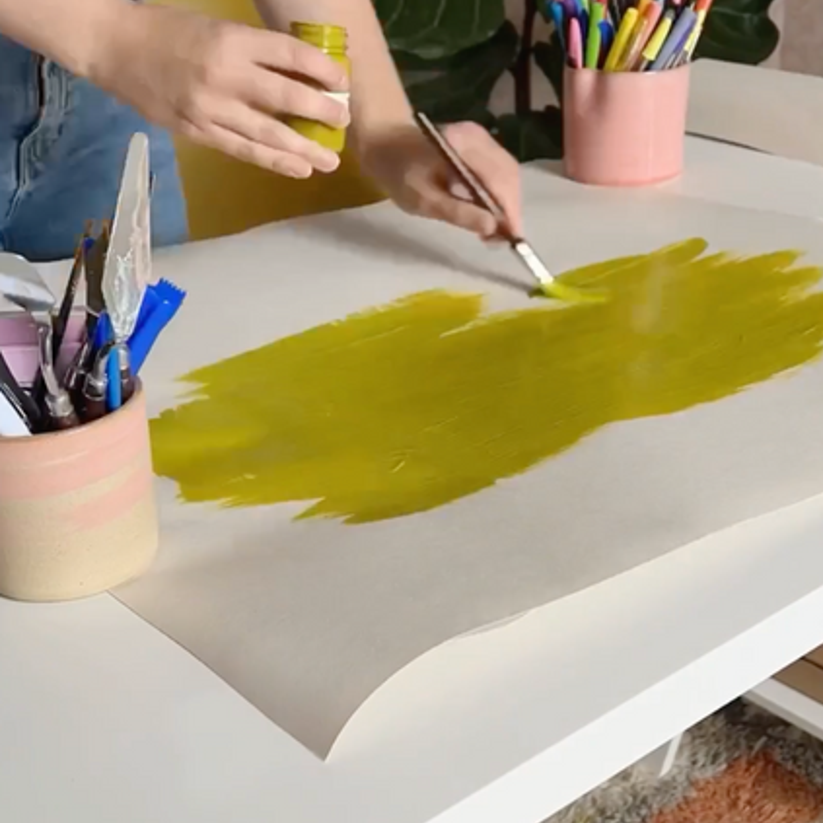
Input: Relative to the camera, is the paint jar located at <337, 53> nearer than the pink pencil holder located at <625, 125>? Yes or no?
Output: yes
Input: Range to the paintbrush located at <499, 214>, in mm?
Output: 1352 millimeters
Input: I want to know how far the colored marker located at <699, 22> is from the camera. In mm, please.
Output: 1531 millimeters
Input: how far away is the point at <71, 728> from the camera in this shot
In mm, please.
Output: 932 millimeters
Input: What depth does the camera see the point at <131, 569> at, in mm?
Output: 1012 millimeters
